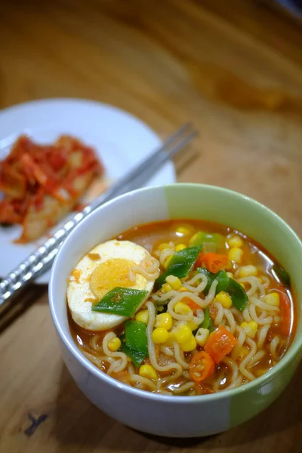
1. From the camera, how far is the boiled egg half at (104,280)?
I'd say 15.5 inches.
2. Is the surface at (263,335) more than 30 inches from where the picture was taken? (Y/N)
N
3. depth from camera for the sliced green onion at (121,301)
That's 15.1 inches.
